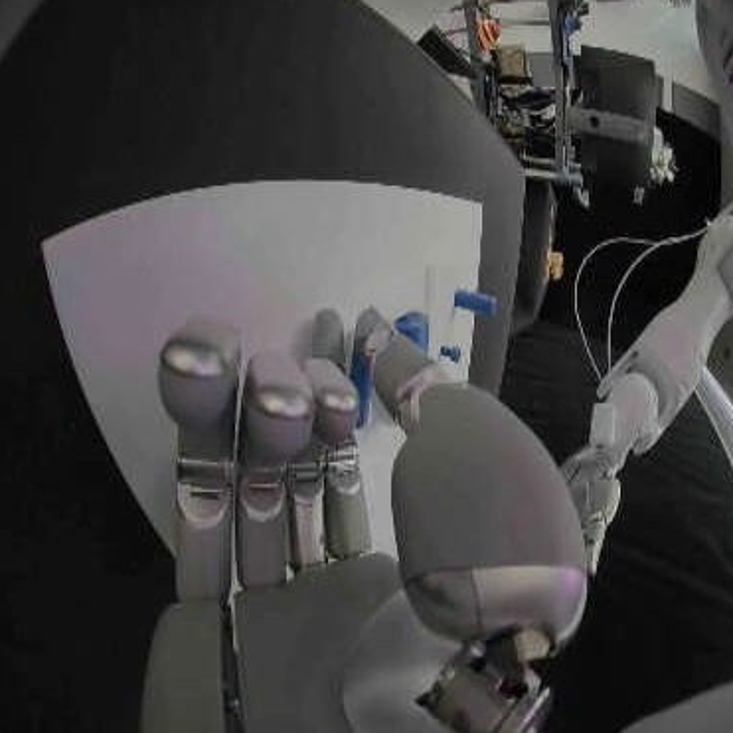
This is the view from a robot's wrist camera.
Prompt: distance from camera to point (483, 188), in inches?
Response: ~12.3 in

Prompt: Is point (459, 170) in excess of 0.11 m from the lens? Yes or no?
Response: yes

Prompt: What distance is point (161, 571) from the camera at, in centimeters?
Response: ~9.3 cm

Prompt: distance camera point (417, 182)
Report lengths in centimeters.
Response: ~19.3 cm

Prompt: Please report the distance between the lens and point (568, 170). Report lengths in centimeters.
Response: ~84.1 cm

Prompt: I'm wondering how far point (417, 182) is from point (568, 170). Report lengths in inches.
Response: ~46.7 in

